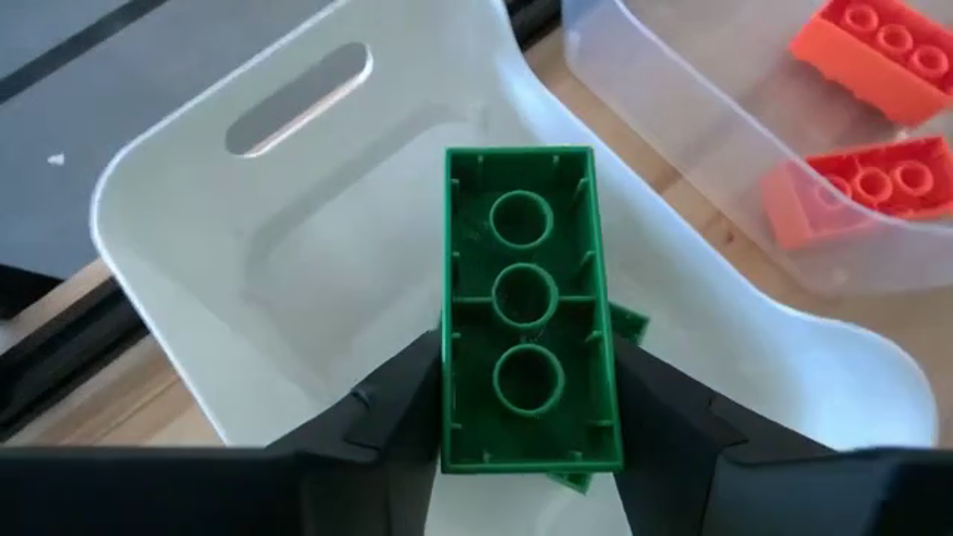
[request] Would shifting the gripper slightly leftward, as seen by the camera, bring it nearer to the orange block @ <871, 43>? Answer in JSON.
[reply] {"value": "no"}
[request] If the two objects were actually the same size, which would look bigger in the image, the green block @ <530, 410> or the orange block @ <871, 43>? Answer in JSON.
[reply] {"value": "the green block"}
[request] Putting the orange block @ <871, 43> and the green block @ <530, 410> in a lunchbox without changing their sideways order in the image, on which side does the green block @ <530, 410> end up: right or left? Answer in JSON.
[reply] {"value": "left"}
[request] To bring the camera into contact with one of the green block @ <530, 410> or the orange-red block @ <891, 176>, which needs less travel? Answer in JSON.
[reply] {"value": "the green block"}
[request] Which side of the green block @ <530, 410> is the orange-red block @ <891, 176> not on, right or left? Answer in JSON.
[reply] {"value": "left"}
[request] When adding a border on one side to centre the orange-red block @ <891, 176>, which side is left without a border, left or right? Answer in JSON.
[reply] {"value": "left"}
